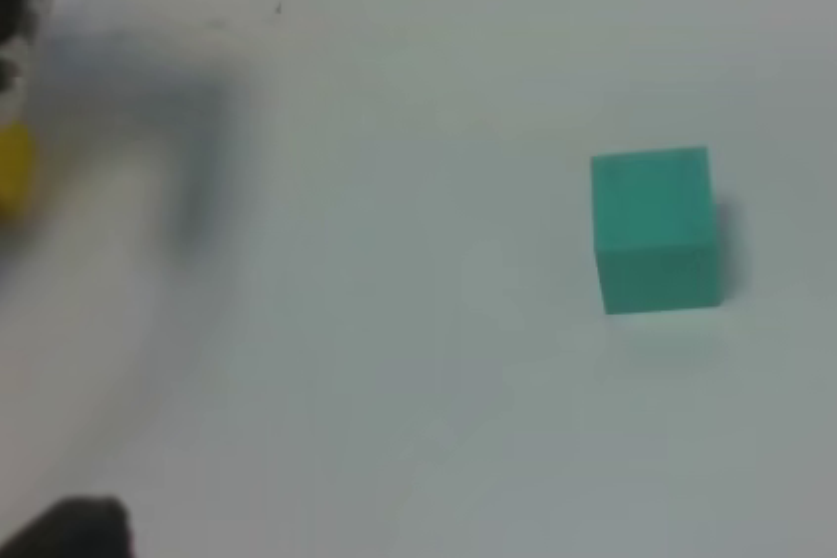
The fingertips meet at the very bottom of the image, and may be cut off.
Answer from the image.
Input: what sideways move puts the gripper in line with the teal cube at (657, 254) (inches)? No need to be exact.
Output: 2 in to the right
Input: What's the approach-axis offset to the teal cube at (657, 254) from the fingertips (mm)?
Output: Around 257 mm
